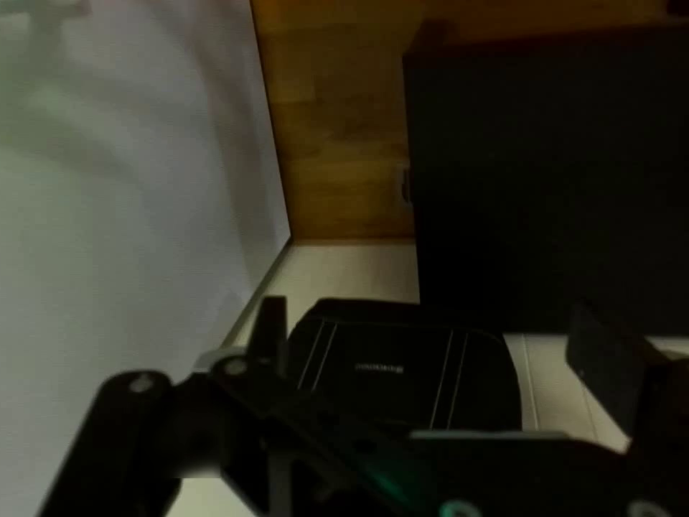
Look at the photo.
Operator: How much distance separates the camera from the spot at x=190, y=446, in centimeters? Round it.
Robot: Looks like 11cm.
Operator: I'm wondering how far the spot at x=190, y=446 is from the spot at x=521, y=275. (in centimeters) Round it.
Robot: Close to 94cm.
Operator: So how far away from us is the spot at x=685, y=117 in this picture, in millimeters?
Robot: Somewhere near 789mm.
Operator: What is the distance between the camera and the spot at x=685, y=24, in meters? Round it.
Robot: 0.74m from the camera.
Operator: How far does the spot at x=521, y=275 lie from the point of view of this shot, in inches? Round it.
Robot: The spot at x=521, y=275 sits about 38in away.
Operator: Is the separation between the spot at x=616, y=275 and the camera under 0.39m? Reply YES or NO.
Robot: NO
